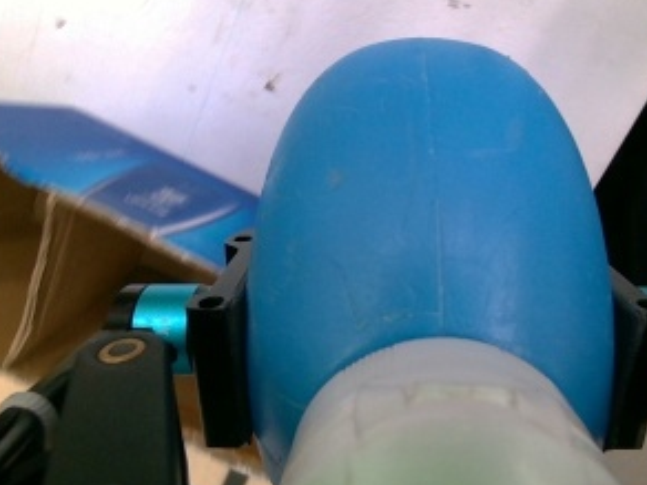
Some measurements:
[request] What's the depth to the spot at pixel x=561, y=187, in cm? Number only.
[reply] 7.9
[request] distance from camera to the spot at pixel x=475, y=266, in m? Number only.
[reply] 0.071
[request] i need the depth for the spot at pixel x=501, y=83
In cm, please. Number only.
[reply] 8.8
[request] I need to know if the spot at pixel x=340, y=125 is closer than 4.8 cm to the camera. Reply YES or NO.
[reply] NO
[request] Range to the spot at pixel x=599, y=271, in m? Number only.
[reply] 0.078
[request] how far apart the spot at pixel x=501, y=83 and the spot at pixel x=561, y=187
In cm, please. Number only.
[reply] 2.4
